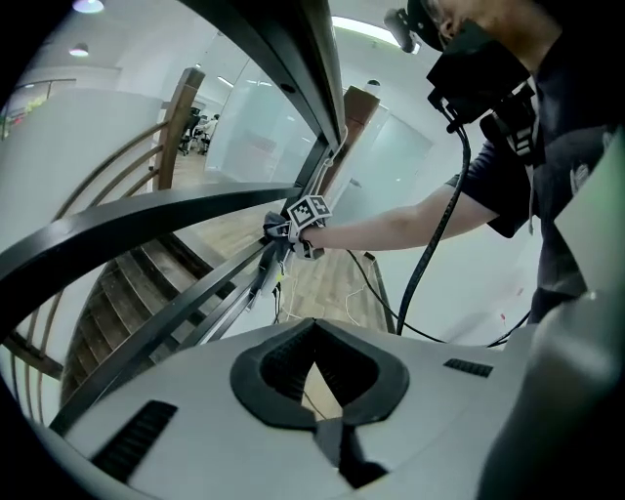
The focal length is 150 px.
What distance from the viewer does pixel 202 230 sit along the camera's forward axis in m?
1.131

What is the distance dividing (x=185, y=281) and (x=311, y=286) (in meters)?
1.017

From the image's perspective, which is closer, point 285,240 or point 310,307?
point 285,240

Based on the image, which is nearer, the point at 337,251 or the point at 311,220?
the point at 311,220

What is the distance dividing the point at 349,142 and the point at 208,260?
3.690ft

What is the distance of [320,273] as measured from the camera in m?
1.530

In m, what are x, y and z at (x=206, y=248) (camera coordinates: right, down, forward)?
(-0.831, -0.003, 1.005)

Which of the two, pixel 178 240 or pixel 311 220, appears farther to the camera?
pixel 178 240

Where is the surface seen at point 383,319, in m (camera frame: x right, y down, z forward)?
(0.746, 0.756, 1.394)

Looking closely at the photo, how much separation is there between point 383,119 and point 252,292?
9.113 ft

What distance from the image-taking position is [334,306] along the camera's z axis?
49.47 inches

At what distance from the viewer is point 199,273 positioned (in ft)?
3.147

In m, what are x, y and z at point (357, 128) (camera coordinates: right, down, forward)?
(0.179, -0.484, 0.481)

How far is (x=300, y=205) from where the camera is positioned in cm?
35.6

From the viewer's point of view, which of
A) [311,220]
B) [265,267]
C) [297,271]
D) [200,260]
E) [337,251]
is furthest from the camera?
[337,251]

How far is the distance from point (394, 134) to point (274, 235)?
8.719 ft

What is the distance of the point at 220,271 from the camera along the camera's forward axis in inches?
10.21

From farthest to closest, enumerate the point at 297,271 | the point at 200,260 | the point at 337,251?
the point at 337,251 → the point at 297,271 → the point at 200,260

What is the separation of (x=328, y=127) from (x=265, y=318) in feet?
2.575

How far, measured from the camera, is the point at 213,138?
2041 mm

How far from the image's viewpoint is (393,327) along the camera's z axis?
49.66 inches

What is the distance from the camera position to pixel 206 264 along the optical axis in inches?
35.99

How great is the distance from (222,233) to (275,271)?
1.000 metres
